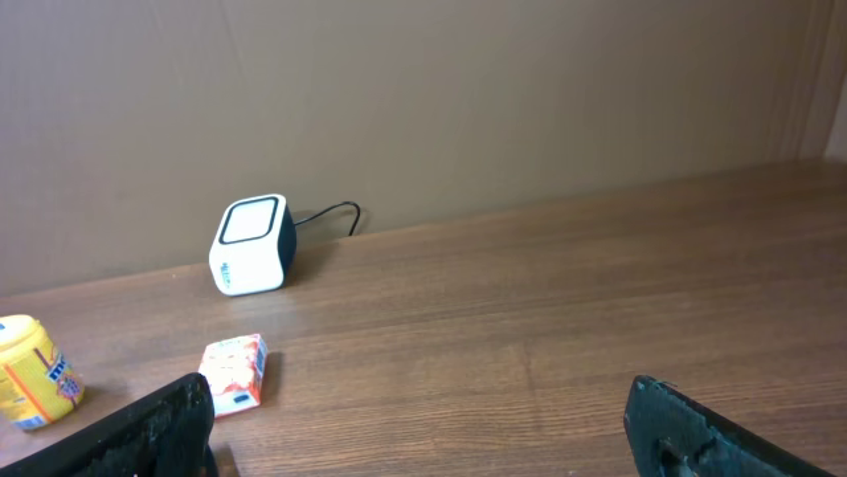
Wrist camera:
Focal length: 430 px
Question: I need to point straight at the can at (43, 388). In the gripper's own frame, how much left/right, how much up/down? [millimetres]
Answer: left by 335 millimetres, down by 207 millimetres

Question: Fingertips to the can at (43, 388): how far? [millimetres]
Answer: 448 millimetres

